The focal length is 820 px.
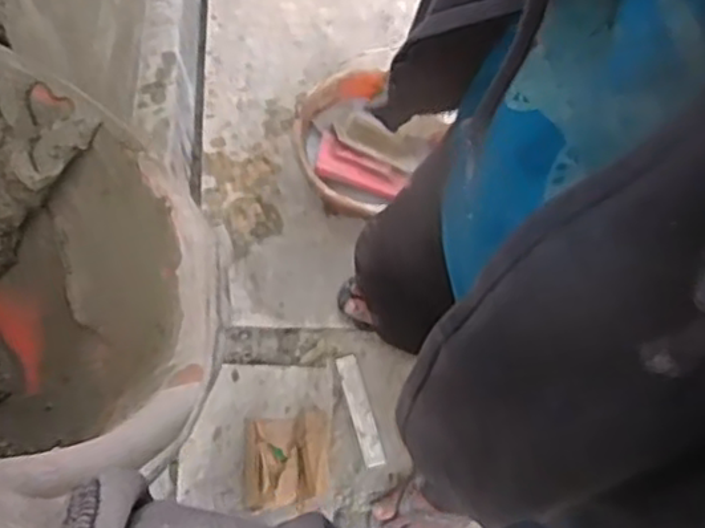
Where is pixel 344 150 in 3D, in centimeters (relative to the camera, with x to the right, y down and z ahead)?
(-1.2, -17.3, 124.4)

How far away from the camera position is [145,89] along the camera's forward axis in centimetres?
117.6

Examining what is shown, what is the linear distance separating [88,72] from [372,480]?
0.705m

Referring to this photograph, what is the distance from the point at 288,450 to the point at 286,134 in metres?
0.520

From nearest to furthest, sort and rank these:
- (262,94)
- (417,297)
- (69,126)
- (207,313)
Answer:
1. (207,313)
2. (69,126)
3. (417,297)
4. (262,94)

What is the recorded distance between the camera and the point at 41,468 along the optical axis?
10.31 inches

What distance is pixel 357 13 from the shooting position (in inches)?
56.47

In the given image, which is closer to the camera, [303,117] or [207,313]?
[207,313]

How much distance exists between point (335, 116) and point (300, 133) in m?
0.072

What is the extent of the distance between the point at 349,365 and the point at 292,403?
0.106m

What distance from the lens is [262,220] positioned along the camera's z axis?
131.0 cm

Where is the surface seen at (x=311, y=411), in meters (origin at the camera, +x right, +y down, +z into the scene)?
(-0.062, 0.222, 1.224)

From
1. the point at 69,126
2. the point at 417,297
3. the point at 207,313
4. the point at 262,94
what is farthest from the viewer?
the point at 262,94

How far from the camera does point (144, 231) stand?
1.355 feet

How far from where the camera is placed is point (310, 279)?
131.0 cm

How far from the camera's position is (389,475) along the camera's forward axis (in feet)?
4.050

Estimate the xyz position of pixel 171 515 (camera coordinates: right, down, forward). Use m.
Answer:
(-0.044, 0.061, 0.199)

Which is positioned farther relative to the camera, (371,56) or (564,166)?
(371,56)

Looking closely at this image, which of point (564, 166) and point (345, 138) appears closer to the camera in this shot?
point (564, 166)

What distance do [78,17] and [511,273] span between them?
2.386 ft

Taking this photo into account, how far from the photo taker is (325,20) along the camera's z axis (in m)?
1.406

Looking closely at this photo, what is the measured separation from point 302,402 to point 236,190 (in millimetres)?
354

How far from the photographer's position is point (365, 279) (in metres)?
0.982
